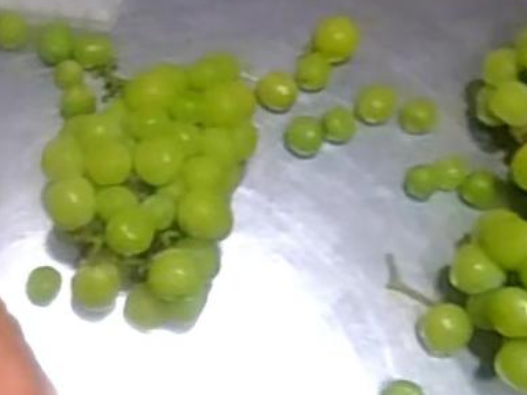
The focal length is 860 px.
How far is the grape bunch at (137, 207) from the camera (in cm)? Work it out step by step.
Edges: (157, 64), (157, 328)
Actual size ≈ 15.3 cm
Apparent size = 328 - 64 = 264 px
Distance = focal length × actual size / apparent size = 860 × 15.3 / 264 = 49.8 cm
